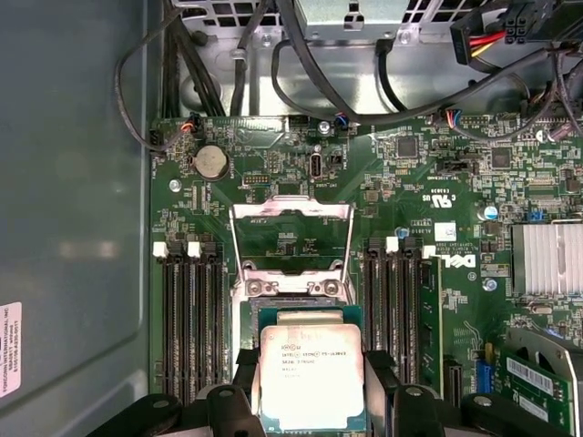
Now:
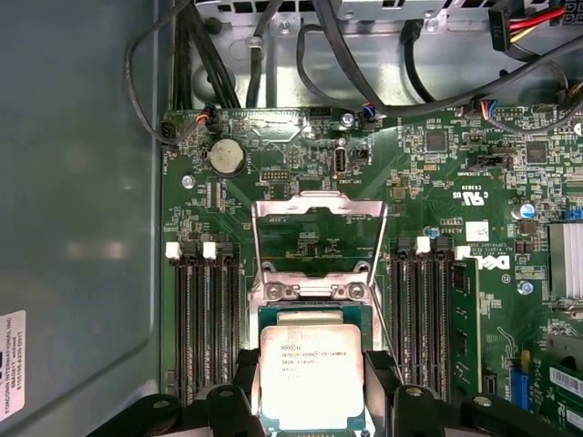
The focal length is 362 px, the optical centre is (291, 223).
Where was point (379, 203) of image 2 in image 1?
[346, 206]
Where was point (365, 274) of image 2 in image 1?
[339, 271]
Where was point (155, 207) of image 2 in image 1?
[144, 209]
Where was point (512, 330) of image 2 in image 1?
[477, 324]
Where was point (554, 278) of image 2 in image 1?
[516, 275]
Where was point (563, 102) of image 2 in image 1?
[525, 111]
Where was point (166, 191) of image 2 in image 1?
[154, 194]
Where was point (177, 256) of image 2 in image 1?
[164, 255]
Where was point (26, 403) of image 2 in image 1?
[22, 384]
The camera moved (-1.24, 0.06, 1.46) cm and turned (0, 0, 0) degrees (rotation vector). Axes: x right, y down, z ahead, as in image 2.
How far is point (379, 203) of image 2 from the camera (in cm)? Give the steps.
Same point in image 1: (346, 206)
Lens distortion: small
With the camera's turn undone = (346, 206) rotated by (0, 0, 0) degrees = (346, 206)
Shift in x = 346 − 379 = -33 px
Pixels from centre = 346 − 291 = 55 px
Depth = (focal length × move right − pixels from centre × move ahead) ÷ shift = (362 × (-1.24) − 55 × 1.46) ÷ (-33) = (-448.88 − 80.3) ÷ (-33) = -529.18 ÷ (-33) = 16.0 cm
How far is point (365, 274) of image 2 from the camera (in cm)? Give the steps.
Same point in image 1: (339, 271)
Lens distortion: small
With the camera's turn undone = (339, 271) rotated by (0, 0, 0) degrees = (339, 271)
Shift in x = 339 − 365 = -26 px
Pixels from centre = 339 − 291 = 48 px
Depth = (focal length × move right − pixels from centre × move ahead) ÷ shift = (362 × (-1.24) − 48 × 1.46) ÷ (-26) = (-448.88 − 70.08) ÷ (-26) = -518.96 ÷ (-26) = 20.0 cm
